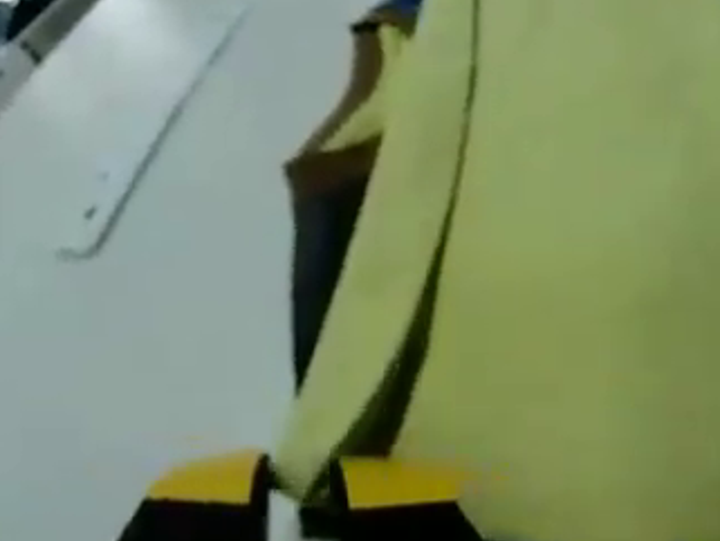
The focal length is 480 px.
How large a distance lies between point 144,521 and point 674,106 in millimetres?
213

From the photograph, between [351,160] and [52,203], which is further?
[52,203]

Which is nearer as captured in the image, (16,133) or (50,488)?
(50,488)

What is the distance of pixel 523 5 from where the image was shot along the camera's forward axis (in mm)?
210

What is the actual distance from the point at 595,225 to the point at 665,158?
4.3 centimetres

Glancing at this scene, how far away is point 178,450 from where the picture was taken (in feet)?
0.508

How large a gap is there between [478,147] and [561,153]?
0.103 feet

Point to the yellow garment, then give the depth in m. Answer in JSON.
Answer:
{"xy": [635, 286], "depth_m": 0.123}

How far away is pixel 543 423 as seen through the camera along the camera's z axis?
113 millimetres

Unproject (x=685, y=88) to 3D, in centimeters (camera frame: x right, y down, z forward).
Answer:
(13.7, -7.1, 15.2)

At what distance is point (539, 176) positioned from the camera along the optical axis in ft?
0.505

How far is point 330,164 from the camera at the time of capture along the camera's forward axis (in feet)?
0.634

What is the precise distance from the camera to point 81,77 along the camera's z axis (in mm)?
483

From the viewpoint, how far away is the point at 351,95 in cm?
22.1

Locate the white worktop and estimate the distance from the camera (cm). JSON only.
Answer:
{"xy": [75, 380], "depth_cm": 19.4}

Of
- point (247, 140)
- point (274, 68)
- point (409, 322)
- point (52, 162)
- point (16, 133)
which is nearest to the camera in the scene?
point (409, 322)

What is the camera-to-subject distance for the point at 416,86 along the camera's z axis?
0.622ft

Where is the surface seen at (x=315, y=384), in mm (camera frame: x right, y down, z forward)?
(-13, 34, 137)

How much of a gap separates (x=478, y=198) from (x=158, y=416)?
143 mm
